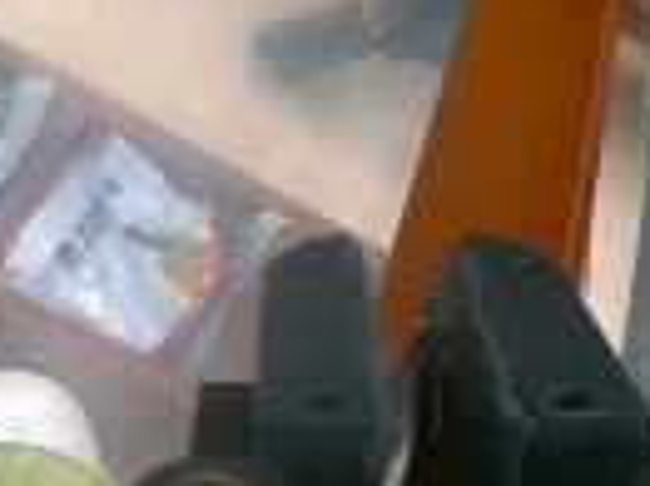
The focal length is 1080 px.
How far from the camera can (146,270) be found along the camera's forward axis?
183 mm

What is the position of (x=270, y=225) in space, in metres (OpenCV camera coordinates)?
(-0.009, -0.003, 0.175)

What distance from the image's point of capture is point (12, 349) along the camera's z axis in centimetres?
18.4

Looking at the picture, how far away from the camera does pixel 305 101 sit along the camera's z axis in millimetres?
187

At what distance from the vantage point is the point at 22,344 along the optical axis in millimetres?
184

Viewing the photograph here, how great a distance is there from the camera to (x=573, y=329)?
8.9 centimetres

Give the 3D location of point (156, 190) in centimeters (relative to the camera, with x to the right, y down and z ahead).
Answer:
(-3.0, -0.9, 19.2)

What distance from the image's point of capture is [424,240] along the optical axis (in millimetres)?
149

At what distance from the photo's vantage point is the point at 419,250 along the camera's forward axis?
14.8cm

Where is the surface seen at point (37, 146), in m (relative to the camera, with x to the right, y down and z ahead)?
(-0.057, -0.019, 0.211)

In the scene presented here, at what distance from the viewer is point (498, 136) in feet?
0.523

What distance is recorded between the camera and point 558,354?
8.5 cm
